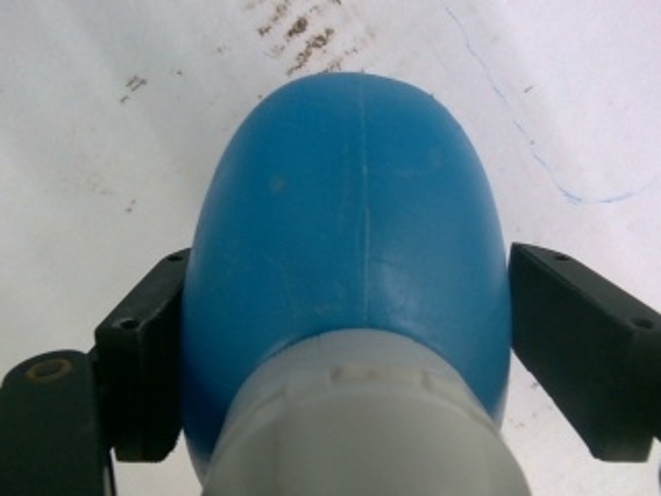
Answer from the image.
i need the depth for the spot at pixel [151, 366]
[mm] approx. 73 mm
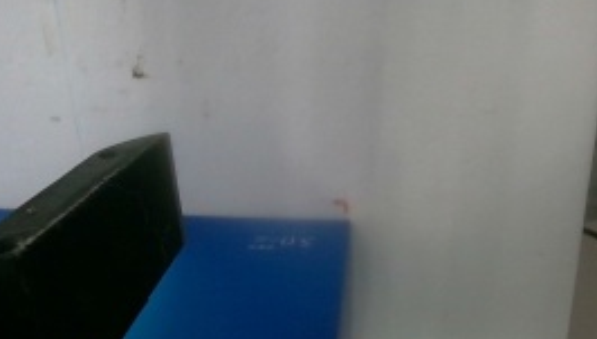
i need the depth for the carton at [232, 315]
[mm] approx. 218 mm
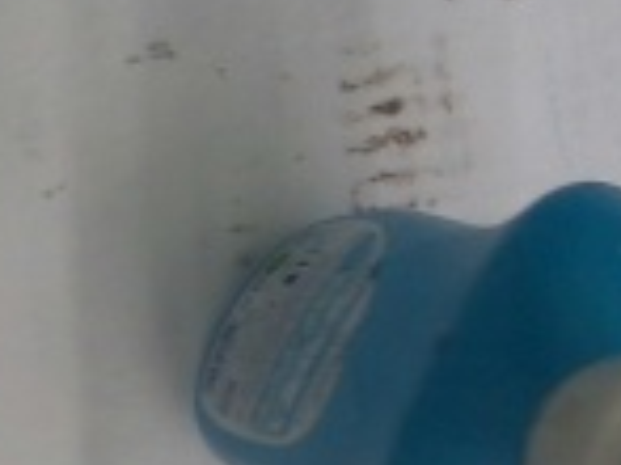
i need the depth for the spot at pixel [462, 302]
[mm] approx. 169 mm
